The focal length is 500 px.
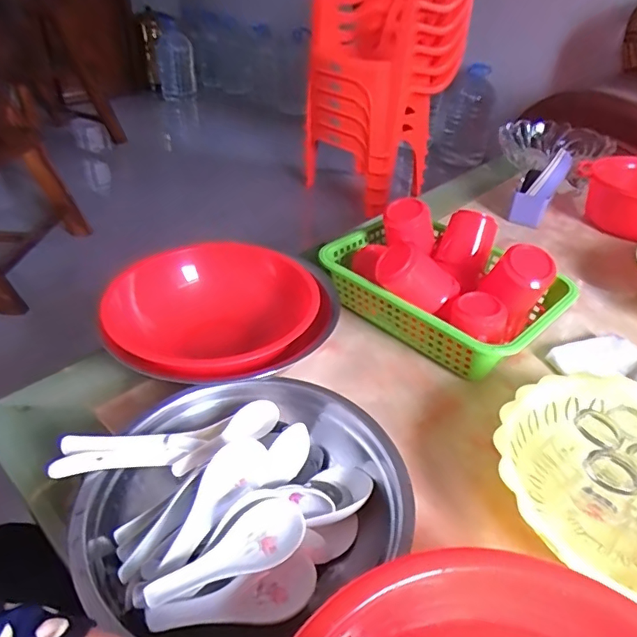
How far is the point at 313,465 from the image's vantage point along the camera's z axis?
48.8 cm

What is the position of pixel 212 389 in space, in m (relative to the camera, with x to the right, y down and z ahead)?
(-0.107, 0.071, 0.507)

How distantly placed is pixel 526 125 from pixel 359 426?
1012 mm

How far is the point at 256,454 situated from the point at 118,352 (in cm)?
18.4

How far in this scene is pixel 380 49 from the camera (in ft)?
7.29

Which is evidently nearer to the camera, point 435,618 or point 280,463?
point 435,618

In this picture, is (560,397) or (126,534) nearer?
(126,534)

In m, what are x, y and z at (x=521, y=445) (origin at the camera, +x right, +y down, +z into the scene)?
(0.203, 0.127, 0.502)

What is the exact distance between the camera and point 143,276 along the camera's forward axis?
0.65 m

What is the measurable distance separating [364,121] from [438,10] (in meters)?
0.47

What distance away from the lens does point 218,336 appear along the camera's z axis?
0.70 meters

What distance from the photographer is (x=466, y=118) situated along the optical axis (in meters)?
2.67

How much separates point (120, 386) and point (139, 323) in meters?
0.08

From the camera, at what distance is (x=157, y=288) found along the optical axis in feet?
2.15

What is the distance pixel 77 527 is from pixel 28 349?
146.0 centimetres

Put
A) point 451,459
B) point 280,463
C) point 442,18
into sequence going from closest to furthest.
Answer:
point 280,463
point 451,459
point 442,18

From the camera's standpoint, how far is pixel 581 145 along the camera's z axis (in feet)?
3.73

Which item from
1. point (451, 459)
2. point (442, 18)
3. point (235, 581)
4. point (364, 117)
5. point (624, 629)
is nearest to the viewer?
point (624, 629)

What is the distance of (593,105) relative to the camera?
1.49 meters

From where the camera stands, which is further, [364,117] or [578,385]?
[364,117]

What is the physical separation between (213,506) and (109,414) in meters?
0.22

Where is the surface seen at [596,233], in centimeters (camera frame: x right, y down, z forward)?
(52.1, -15.9, 94.2)

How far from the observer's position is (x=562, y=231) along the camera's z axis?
953mm
